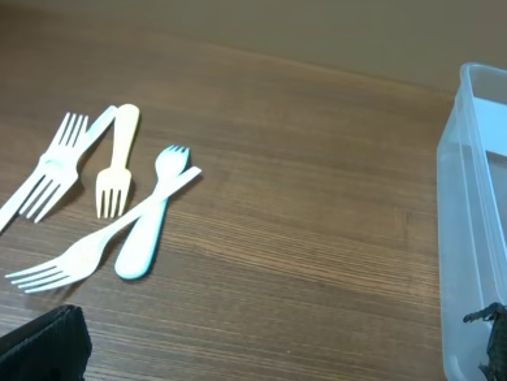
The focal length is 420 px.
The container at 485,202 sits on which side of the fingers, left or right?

right

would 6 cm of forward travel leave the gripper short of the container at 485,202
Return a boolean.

true

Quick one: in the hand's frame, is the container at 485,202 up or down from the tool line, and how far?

5.1 cm down

